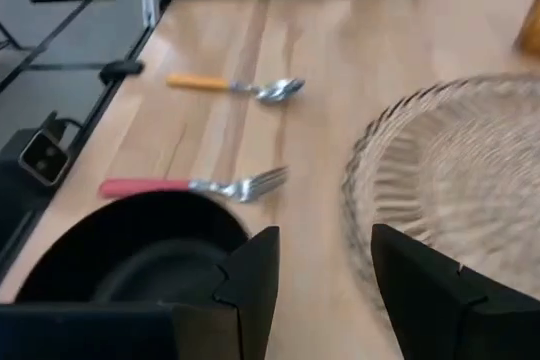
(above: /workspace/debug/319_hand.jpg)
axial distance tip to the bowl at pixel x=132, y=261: 0.137 m.
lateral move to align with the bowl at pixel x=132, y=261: 0.148 m to the left.
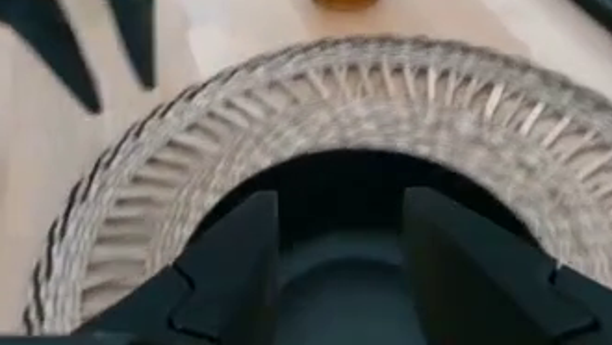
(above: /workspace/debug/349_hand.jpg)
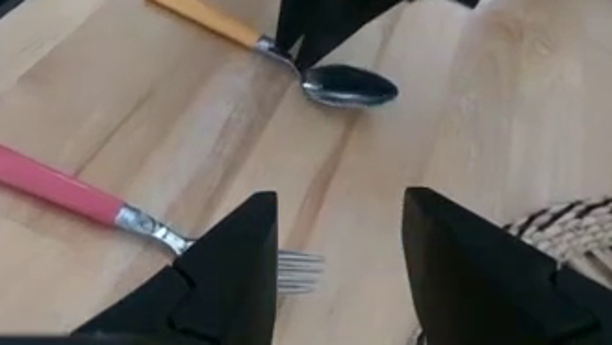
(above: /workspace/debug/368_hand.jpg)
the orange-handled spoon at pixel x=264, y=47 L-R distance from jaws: 0.022 m to the left.
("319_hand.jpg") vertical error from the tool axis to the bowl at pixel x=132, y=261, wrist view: 0.103 m down.
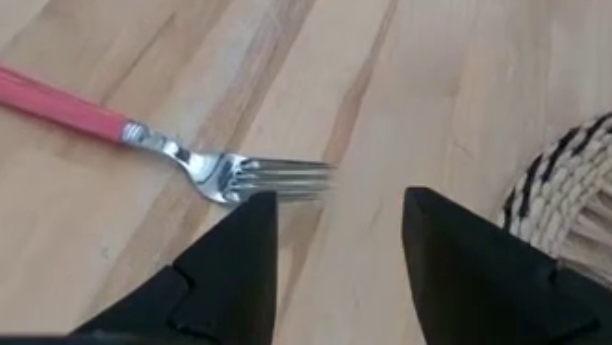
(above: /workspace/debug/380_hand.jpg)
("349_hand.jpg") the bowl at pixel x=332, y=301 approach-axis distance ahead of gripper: 0.156 m.
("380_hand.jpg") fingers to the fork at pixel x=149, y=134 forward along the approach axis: 0.157 m.
